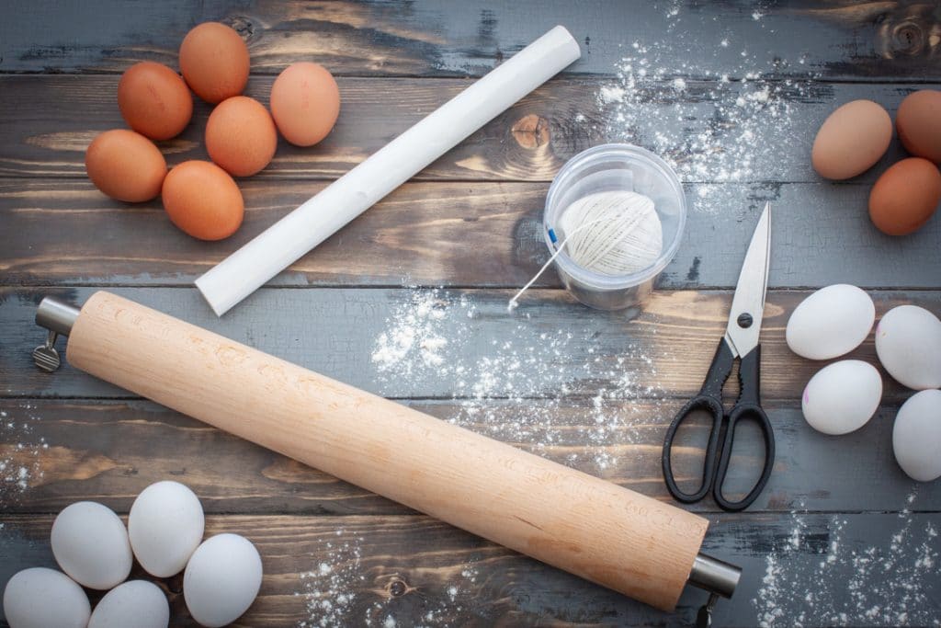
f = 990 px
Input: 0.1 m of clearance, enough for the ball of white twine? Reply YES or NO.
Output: YES
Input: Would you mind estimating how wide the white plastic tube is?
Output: It measures about 0.023 m.
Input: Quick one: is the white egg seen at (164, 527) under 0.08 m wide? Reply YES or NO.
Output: YES
